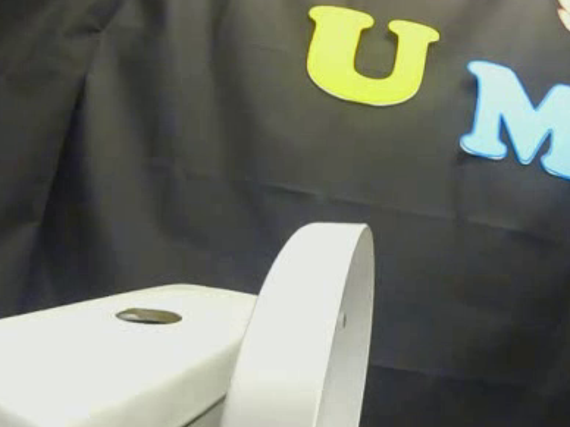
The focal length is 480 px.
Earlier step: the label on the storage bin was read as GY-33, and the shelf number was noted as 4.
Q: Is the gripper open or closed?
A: Can't tell from this photo
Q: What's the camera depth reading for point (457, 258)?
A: 40.3 in
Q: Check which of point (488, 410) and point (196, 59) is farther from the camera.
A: point (196, 59)
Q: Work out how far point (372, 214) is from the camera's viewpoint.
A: 41.5 in
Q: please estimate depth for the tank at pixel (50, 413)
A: 5.5 in
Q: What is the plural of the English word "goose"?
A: Geese
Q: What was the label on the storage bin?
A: GY-33
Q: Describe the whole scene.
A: A white box-like object with an oval hole in its top sits at the lower left, next to an upright white piece with a rounded top. Behind them hangs a dark, creased cloth. A yellow letter U and a blue letter M are on the cloth, and part of another shape is cut off at the top right corner.
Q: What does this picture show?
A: It shows a white object with a rounded upright part in front of a dark cloth decorated with colourful letters.
